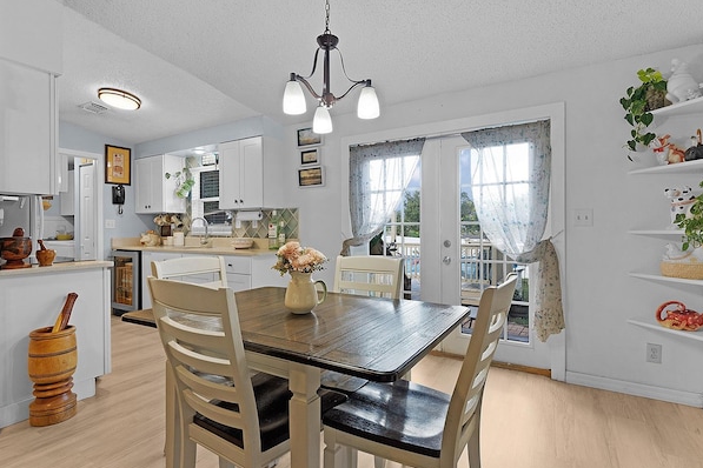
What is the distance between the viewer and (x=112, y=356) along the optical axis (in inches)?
129

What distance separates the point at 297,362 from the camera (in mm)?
1123

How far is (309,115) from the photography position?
13.1ft

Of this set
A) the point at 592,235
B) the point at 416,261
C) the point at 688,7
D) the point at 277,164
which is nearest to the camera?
the point at 688,7

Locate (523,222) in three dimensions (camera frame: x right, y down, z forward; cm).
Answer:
(133, -9, 293)

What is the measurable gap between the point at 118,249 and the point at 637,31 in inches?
227

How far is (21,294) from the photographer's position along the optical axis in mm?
2244

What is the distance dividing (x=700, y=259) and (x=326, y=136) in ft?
10.1

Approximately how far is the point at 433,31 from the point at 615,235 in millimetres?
1891

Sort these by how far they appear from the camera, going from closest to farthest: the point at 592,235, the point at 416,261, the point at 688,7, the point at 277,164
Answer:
the point at 688,7 → the point at 592,235 → the point at 416,261 → the point at 277,164

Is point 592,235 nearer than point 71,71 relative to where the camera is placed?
Yes

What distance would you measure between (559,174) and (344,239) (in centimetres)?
195

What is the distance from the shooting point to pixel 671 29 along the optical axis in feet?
7.62

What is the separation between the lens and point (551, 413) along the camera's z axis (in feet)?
7.60

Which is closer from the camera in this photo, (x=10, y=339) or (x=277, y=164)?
(x=10, y=339)

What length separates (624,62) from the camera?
8.51ft

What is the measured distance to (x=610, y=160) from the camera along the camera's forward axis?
2631 millimetres

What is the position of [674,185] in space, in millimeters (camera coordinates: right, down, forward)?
(2077, -314, 2450)

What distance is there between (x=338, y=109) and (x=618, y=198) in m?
2.48

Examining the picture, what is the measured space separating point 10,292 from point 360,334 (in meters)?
2.20

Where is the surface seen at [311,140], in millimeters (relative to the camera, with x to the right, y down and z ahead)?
(-425, -992, 4007)

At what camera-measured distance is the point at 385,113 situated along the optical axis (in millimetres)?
3563

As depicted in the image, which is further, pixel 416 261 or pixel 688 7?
pixel 416 261
